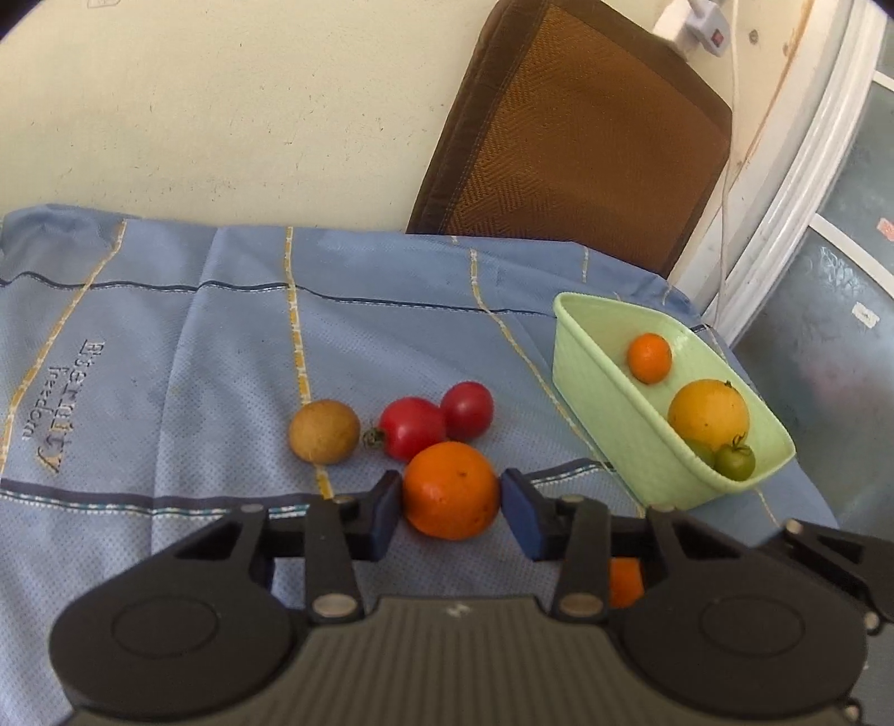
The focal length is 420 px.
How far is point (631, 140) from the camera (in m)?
0.350
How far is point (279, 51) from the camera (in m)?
0.218
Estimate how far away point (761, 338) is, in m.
0.470
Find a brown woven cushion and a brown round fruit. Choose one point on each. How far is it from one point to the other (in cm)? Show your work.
Brown woven cushion: pixel (580, 129), depth ≈ 33.0 cm
Brown round fruit: pixel (323, 430), depth ≈ 15.7 cm
Offset across the image ≈ 31.0 cm
Depth offset = 33.0 - 15.7 = 17.3 cm
Distance = sqrt(offset across the image^2 + depth offset^2) = sqrt(31.0^2 + 17.3^2) = 35.5 cm
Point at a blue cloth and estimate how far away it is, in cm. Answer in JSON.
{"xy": [169, 358], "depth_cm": 17.6}
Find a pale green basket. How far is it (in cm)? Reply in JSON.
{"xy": [591, 385], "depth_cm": 23.3}
